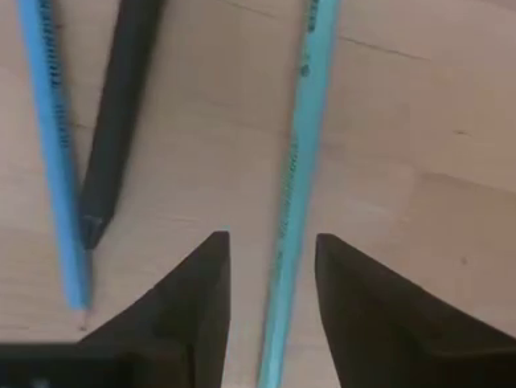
If you scanned the image starting at its right edge, which would you reach last, the teal pencil near [303, 152] or the black pen near [118, 99]? -> the black pen
Of left or right, which half of the picture contains the black pen near [118, 99]? -> left
